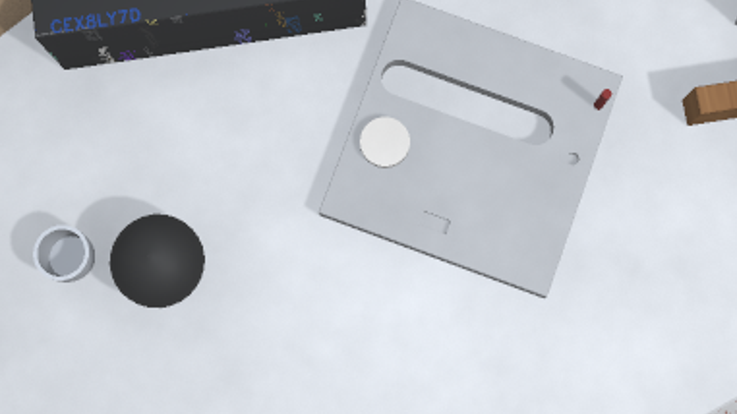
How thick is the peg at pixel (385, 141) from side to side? Approx. 3.1 centimetres
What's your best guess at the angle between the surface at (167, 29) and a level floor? Approx. 90 deg
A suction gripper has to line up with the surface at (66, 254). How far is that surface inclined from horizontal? Approx. 0 deg
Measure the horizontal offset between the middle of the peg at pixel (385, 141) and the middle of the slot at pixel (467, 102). Approx. 5.9 centimetres
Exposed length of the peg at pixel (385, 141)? Approx. 0.7 centimetres
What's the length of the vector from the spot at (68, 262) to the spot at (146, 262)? Approx. 7.9 centimetres
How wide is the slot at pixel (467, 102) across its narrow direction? Approx. 2.3 centimetres
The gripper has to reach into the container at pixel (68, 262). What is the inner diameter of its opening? Approx. 2.9 centimetres
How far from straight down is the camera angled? Approx. 8 deg
